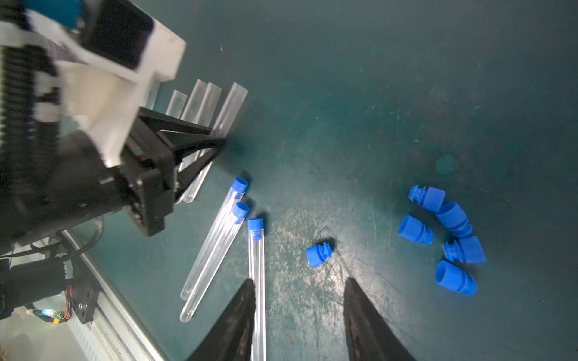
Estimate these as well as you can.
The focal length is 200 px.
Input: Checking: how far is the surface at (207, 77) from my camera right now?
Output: 267mm
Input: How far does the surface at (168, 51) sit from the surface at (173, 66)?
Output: 8mm
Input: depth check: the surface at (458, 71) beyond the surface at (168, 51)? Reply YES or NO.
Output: YES
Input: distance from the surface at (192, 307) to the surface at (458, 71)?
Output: 358mm
